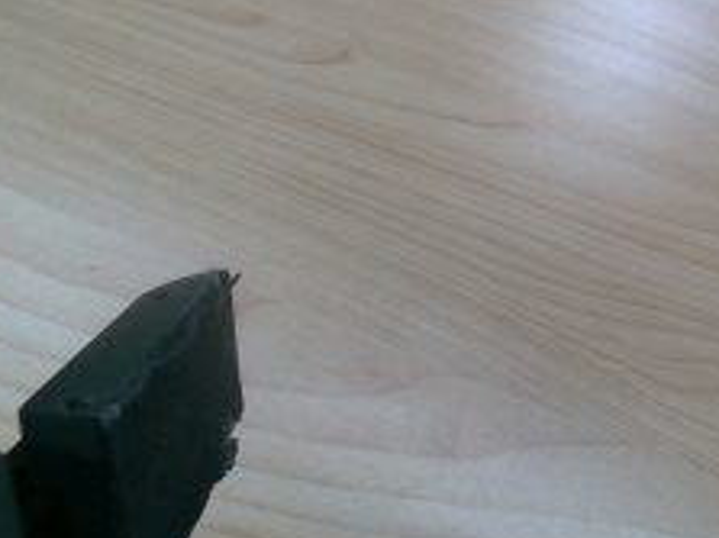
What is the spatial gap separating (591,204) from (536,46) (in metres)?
0.070

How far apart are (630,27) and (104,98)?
0.640ft

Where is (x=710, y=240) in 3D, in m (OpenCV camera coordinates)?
(0.119, -0.010, 0.225)

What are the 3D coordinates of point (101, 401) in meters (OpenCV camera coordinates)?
(-0.024, 0.012, 0.067)

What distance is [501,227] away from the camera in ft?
0.723

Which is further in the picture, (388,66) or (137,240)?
(388,66)

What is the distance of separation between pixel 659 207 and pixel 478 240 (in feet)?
0.218

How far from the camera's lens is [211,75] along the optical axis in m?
0.238

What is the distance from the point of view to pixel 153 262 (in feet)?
0.675

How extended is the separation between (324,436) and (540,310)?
0.074m

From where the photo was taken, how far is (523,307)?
20.8 centimetres

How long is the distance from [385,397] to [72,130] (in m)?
0.126

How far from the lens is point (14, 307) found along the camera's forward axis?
7.74 inches

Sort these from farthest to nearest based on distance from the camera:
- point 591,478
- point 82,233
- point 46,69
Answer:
point 46,69 → point 82,233 → point 591,478

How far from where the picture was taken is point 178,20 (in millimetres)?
248

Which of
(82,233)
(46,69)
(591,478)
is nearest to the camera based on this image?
(591,478)

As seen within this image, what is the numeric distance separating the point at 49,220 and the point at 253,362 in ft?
0.237

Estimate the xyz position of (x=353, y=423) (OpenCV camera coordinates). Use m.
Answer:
(-0.001, 0.041, 0.188)

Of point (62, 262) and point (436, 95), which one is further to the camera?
point (436, 95)

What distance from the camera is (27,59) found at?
235mm

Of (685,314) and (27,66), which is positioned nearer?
(685,314)

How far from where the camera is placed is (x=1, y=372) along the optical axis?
18.9 centimetres

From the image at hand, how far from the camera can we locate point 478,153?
0.233 metres
